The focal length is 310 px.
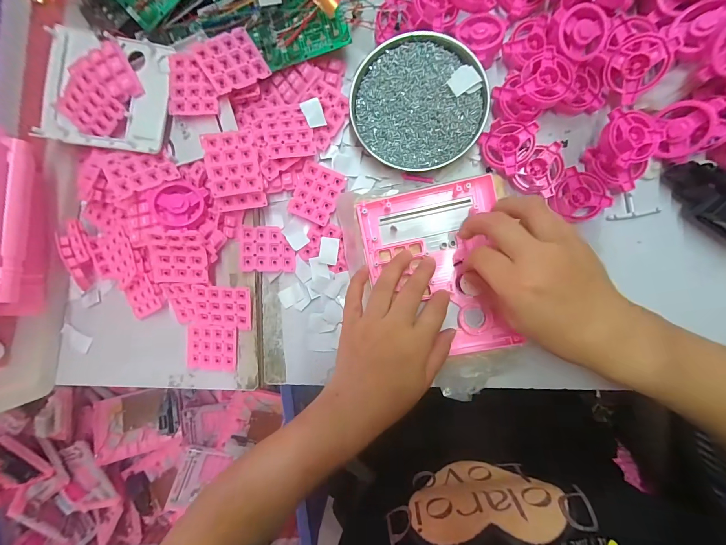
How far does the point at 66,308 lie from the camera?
380mm

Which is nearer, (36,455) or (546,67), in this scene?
(546,67)

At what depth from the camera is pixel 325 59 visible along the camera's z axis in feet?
1.085

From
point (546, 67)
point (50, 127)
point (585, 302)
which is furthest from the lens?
point (50, 127)

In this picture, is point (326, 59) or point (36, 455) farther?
point (36, 455)

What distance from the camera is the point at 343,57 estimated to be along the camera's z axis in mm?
335

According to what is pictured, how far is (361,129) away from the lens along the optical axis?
12.86 inches

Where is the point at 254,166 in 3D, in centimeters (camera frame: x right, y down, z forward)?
(-10.8, -10.6, 30.6)

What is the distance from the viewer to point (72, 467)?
67.9 cm

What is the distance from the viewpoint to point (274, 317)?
0.360m

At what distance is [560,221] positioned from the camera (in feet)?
0.737

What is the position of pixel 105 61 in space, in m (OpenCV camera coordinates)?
(-0.253, -0.207, 0.302)

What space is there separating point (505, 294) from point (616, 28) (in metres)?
0.296

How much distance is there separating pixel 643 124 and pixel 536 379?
264 millimetres

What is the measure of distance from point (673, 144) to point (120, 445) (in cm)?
104.6

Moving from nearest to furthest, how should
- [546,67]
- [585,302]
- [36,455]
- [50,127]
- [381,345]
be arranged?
1. [585,302]
2. [381,345]
3. [546,67]
4. [50,127]
5. [36,455]

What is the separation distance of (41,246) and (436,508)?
1.540 feet

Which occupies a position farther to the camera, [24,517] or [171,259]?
[24,517]

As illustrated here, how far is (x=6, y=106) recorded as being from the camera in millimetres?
355

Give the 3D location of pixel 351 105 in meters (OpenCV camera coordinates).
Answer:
(-0.012, -0.173, 0.319)

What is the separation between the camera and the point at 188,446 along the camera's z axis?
2.343 ft

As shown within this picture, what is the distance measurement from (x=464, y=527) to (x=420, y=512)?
3.0cm

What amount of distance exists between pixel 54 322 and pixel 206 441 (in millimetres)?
506
